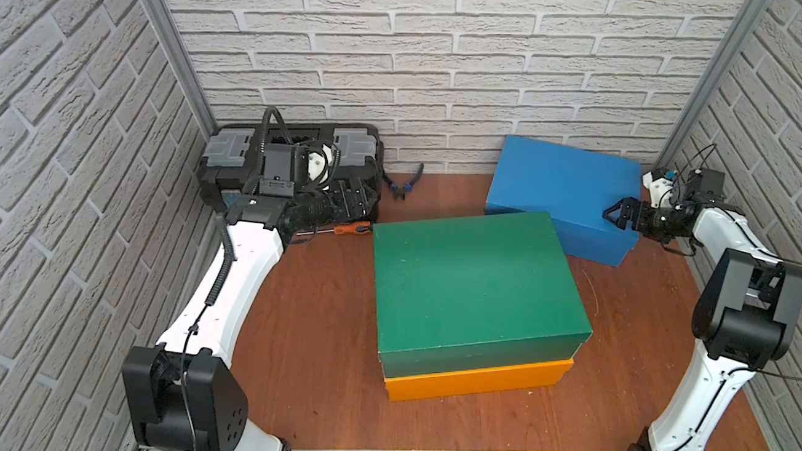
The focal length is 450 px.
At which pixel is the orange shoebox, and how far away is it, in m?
(400, 387), 0.783 m
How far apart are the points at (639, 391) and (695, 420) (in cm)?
26.4
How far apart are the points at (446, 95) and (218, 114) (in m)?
0.57
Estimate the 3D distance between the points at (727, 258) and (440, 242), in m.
0.42
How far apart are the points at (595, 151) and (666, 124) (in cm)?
18.3
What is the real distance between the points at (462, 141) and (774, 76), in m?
0.66
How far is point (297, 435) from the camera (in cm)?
81.4
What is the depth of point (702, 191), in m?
0.81
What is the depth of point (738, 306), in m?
0.56
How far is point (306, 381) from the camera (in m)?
0.88
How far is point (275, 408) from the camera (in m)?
0.84
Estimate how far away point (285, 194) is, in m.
0.63
